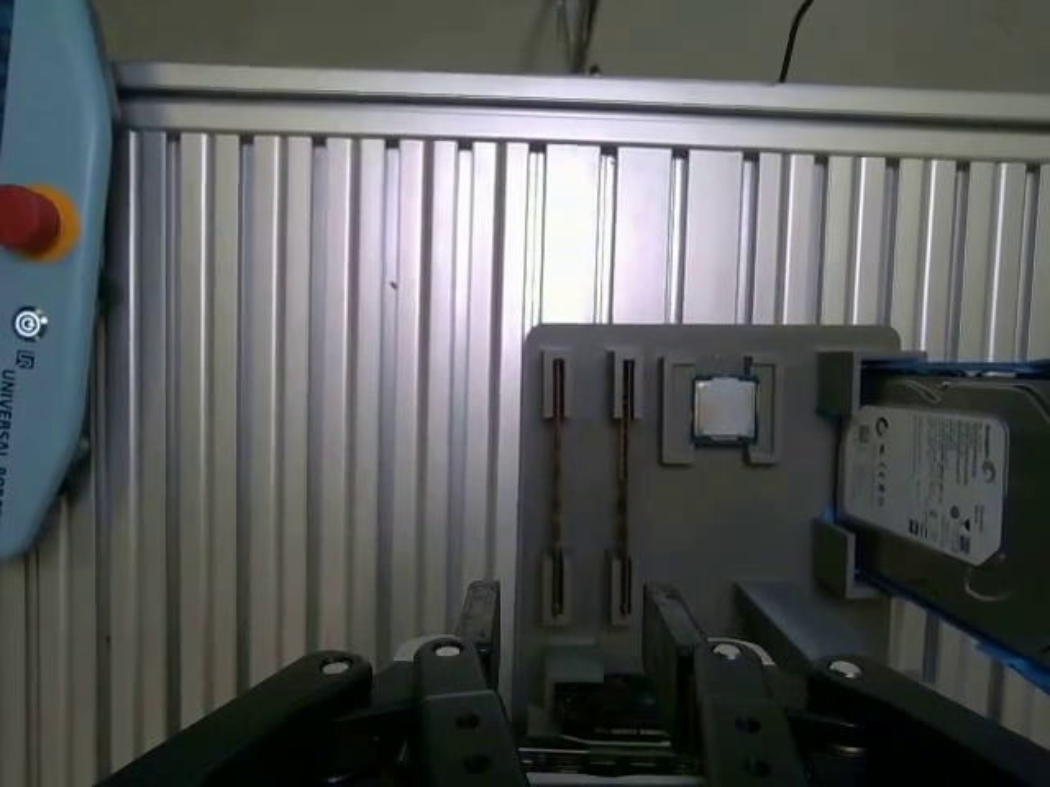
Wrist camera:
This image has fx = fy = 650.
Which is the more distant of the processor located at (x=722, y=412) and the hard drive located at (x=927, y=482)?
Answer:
the processor
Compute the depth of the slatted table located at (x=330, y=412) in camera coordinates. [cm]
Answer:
about 35.9cm
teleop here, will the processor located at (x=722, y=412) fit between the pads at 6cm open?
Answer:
yes
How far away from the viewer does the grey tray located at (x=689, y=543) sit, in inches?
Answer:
about 14.1in
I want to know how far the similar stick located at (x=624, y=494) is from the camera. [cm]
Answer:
about 35.3cm
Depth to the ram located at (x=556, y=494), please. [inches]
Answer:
about 14.0in
